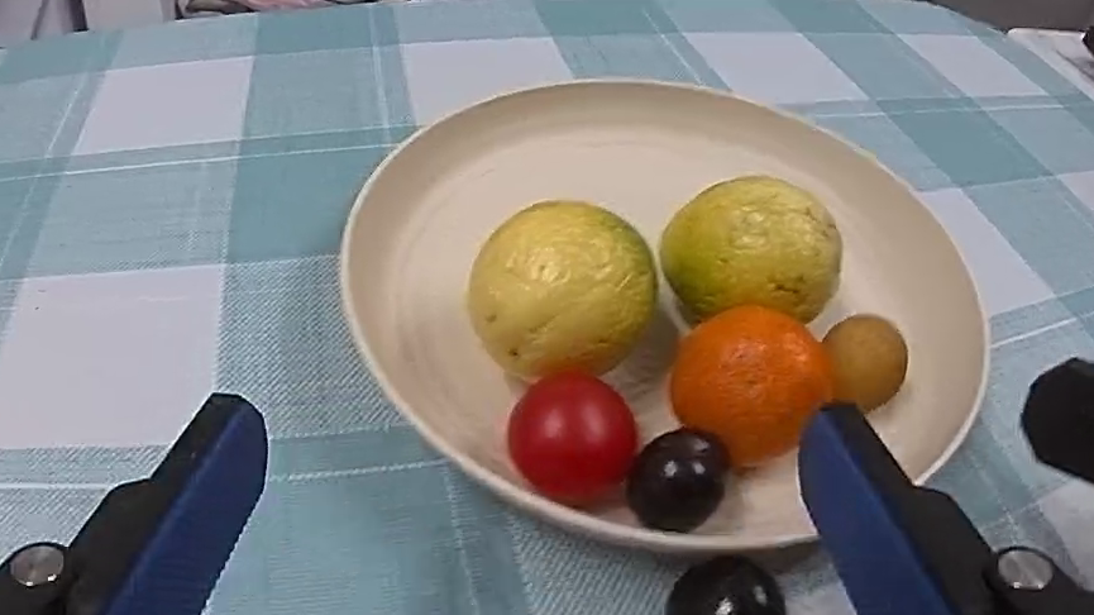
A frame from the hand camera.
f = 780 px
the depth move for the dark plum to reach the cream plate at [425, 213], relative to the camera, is farther
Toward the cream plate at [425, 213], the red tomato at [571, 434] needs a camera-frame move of 4.4 centimeters to the left, 4.7 centimeters up and 9.0 centimeters forward.
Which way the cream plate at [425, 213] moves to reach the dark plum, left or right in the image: right.
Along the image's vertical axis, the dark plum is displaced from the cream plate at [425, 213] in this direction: down.
